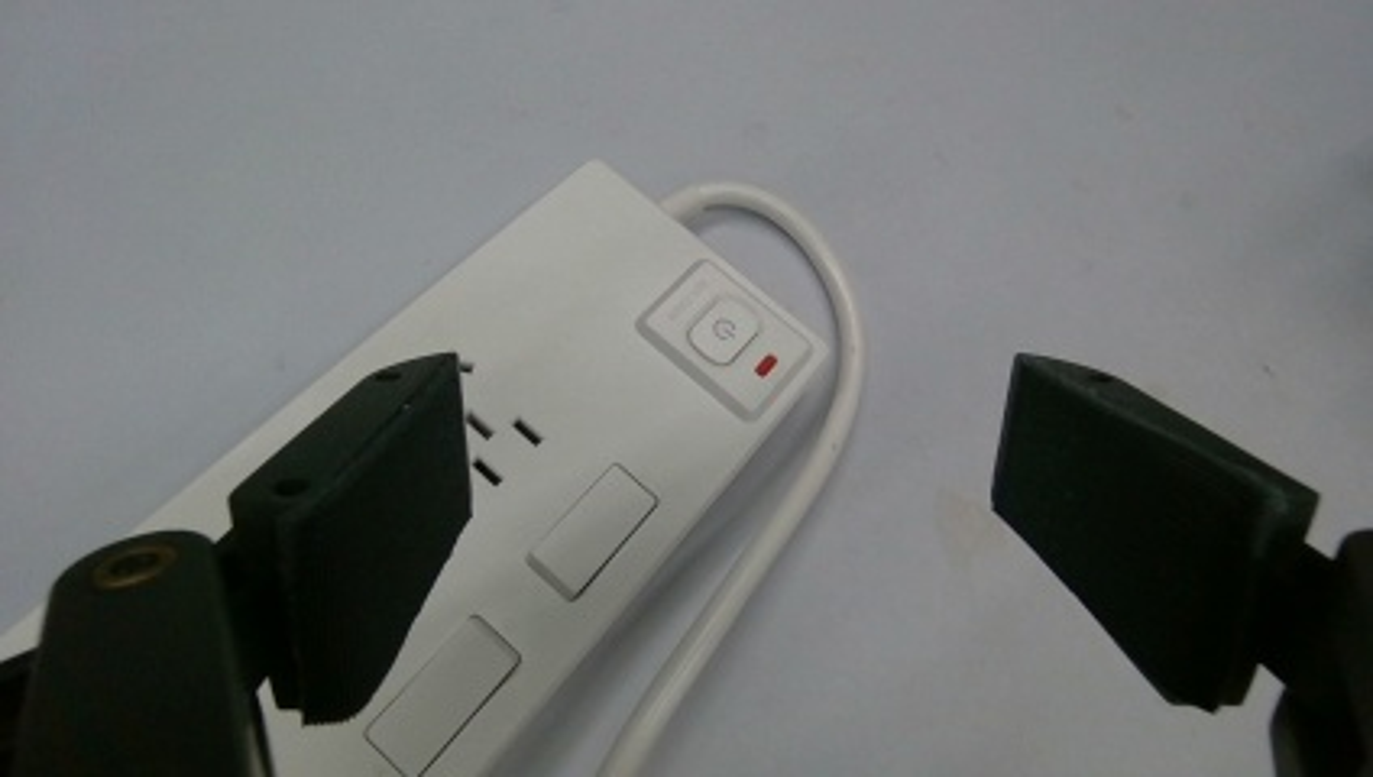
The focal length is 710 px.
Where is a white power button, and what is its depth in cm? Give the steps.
Pixel: (723, 331)
Edge pixels: (707, 312), (744, 349)
Apparent size = sqrt((744 - 707)^2 + (349 - 312)^2) = 52 px
Physical size ≈ 1.3 cm
Depth = focal length * physical size / apparent size = 710 * 1.3 / 52 = 17.8 cm
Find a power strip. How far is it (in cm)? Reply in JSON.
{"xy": [642, 364], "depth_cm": 17.0}
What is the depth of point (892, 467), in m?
0.20
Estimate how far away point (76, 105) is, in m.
0.20
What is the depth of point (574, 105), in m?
0.23
